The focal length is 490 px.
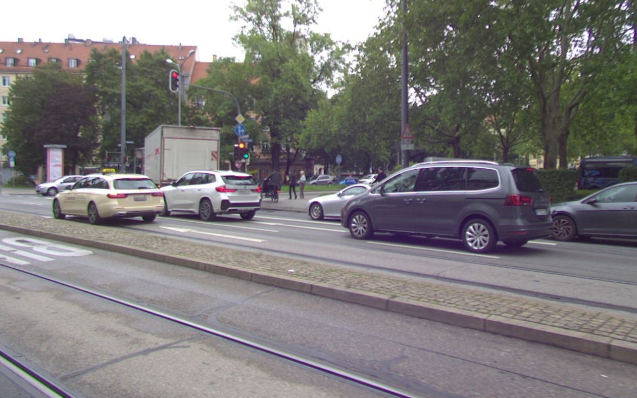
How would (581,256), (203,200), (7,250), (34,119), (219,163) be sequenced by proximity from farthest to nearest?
1. (34,119)
2. (219,163)
3. (203,200)
4. (7,250)
5. (581,256)

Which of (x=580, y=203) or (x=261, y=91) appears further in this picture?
(x=261, y=91)

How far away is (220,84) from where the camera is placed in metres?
59.1

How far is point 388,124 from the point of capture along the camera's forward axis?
33164 millimetres

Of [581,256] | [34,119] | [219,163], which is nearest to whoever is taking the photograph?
[581,256]

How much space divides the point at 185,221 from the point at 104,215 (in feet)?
8.85

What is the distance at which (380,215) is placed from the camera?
10756 mm

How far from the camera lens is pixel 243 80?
2473 inches

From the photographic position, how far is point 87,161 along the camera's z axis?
66.7 meters

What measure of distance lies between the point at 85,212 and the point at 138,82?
44227 millimetres

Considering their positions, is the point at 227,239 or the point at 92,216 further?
the point at 92,216

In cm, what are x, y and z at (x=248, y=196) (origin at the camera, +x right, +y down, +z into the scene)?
(-223, -10, 1602)

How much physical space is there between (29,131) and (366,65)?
131ft

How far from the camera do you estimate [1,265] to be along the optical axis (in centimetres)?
834

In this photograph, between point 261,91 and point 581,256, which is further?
point 261,91

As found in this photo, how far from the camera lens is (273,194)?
86.1ft

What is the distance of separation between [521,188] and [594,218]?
347 cm

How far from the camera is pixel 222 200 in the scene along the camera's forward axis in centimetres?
1539

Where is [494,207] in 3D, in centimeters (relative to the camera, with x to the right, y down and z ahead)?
(323, 15, 893)

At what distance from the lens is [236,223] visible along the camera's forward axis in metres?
15.9

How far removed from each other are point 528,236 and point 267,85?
172 feet

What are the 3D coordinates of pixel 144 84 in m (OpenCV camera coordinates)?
(-19.26, -12.36, 55.05)

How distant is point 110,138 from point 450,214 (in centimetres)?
5488
